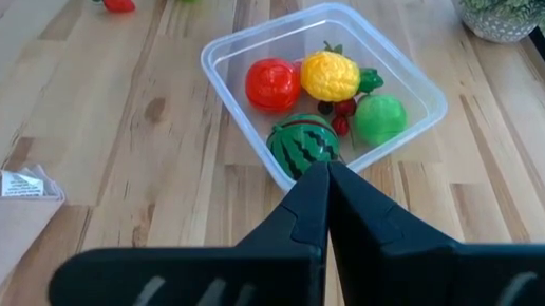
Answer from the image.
Taking the top-left corner as the origin, which would have the minimum y pixel coordinate, the striped melon ball or the red fruit at (273, 83)?
Answer:
the red fruit
Sweeping upward from the bottom border of the picture, would the striped melon ball be reached before the red fruit at (273, 83)?
Answer:
yes
